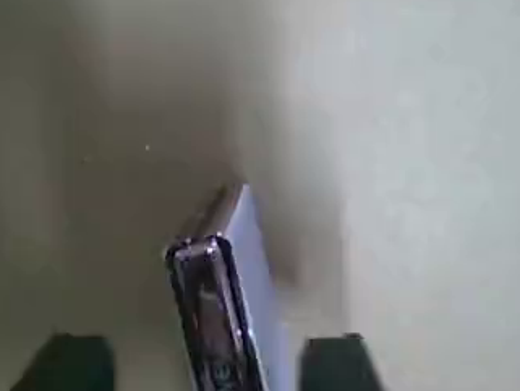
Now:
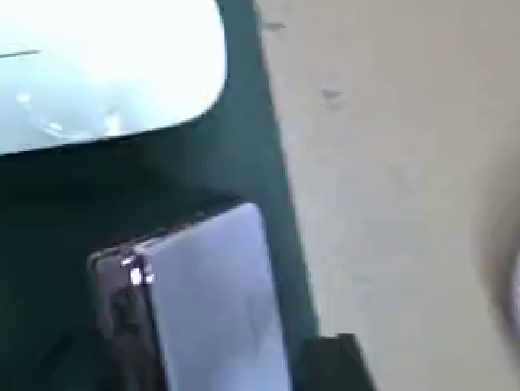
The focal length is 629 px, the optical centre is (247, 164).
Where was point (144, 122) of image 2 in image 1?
out of view
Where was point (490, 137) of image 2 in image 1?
out of view
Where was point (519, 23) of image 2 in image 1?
out of view
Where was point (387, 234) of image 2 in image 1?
out of view
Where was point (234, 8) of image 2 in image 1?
out of view
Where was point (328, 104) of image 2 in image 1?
out of view
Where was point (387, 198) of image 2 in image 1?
out of view
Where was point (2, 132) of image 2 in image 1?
out of view
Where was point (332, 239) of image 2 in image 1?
out of view
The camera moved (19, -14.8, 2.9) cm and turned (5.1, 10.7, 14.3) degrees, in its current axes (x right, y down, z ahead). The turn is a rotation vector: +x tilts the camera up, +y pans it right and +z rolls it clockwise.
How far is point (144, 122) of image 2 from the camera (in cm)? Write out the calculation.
In image 1: out of view, so can't triangulate
Depth by eye: about 19.4 cm
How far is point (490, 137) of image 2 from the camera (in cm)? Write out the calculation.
In image 1: out of view, so can't triangulate
Depth by eye: about 24.0 cm
